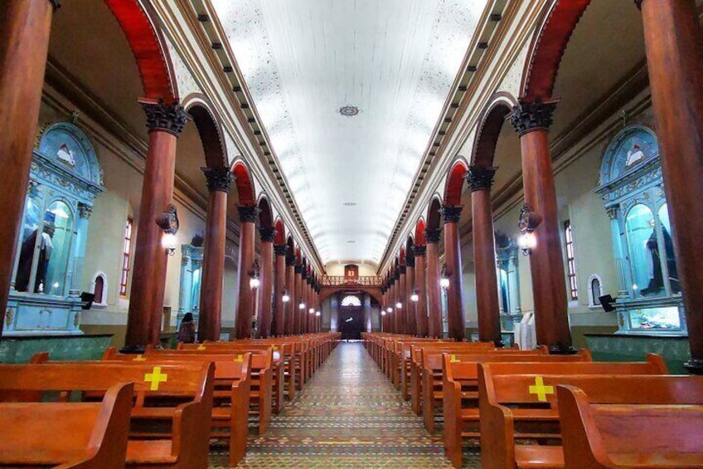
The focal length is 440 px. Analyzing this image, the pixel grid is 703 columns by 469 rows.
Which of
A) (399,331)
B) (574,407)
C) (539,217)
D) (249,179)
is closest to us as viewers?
(574,407)

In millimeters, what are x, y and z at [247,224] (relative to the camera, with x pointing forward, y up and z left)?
(12383, 281, 2937)

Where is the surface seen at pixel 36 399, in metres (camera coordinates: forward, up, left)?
(3.54, -1.33, 2.54)

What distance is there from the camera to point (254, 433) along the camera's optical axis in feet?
16.3

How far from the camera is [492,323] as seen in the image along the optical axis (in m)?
9.09

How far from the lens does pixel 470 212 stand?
1869cm

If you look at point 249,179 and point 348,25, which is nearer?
point 348,25

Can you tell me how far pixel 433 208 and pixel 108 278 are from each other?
9.78 meters

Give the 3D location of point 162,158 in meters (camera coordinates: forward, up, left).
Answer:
(6.78, 1.17, 2.91)

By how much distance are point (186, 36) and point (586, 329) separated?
35.5 ft

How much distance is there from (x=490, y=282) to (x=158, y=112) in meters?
7.04

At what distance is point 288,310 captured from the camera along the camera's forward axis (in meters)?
21.1

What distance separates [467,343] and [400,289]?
16.3m

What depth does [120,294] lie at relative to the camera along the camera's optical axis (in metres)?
11.9

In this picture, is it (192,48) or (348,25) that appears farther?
(348,25)

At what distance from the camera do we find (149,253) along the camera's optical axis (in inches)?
252

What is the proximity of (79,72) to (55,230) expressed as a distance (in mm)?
3194

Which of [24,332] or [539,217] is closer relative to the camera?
[539,217]

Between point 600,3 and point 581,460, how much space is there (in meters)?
7.65

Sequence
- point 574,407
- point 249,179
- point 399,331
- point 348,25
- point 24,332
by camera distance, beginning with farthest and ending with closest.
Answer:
point 399,331 > point 249,179 > point 348,25 > point 24,332 > point 574,407

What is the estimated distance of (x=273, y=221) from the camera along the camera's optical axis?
634 inches

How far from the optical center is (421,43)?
9.86 meters

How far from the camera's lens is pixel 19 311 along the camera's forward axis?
25.4ft
